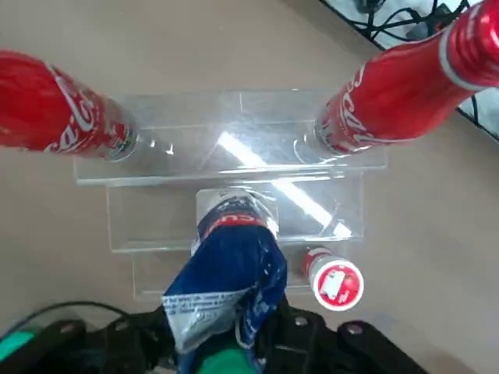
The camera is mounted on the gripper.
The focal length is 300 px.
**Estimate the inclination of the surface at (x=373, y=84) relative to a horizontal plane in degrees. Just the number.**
72

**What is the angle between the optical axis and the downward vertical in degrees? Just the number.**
2

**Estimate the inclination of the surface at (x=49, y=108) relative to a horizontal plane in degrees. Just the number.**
65

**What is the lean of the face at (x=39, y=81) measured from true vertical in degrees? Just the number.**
28

